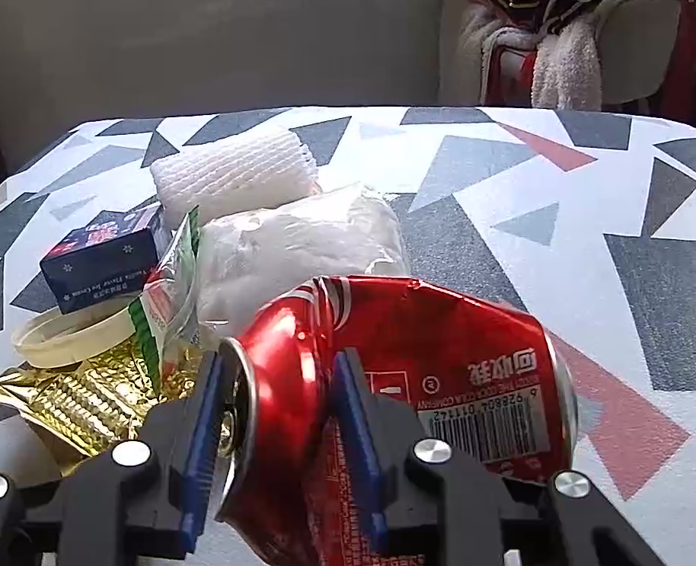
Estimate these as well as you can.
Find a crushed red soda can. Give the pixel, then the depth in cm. (438, 364), 13.4cm
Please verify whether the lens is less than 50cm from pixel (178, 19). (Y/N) N
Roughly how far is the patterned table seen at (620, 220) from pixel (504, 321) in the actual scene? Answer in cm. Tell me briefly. A straight line from the patterned table seen at (620, 220) to pixel (504, 321) would be 25.6cm long.
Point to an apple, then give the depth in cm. I'd need a view that shows the apple, and this one doesn't.
